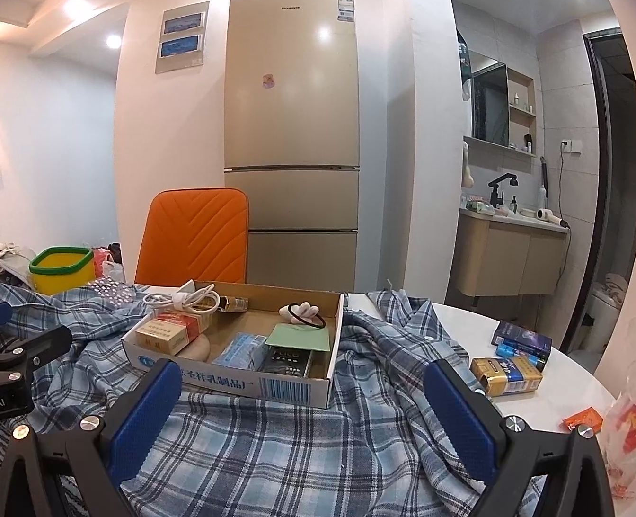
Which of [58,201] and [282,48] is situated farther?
[58,201]

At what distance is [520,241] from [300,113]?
47.61 inches

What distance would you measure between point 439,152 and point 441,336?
3.334 ft

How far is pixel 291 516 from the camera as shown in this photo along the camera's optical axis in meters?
0.14

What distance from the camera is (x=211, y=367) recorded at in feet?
0.83

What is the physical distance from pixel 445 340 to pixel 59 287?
634mm

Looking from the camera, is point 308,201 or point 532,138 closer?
point 308,201

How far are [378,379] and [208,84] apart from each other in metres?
1.72

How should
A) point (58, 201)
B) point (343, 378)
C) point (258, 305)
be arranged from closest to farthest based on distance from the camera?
point (343, 378), point (258, 305), point (58, 201)

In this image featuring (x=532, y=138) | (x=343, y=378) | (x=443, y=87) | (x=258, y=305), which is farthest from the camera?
(x=532, y=138)

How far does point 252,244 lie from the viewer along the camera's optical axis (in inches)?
44.79

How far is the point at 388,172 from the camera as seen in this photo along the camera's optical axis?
1.52 m

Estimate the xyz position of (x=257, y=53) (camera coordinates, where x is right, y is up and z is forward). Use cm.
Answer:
(-22.3, 81.0, 91.9)

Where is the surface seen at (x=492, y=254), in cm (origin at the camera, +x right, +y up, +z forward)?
(85.7, 3.1, 124.6)

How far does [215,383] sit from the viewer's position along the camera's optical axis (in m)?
0.26

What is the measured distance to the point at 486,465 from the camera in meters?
0.06

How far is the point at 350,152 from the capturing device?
1.06m

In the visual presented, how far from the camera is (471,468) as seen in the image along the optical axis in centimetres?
6.1

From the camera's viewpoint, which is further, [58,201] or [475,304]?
[58,201]

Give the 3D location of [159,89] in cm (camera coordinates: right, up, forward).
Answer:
(-94.0, 104.8, 135.6)

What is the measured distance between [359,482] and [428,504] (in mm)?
58

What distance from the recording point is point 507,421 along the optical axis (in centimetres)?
6.2

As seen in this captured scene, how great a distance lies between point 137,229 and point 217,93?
0.98 metres
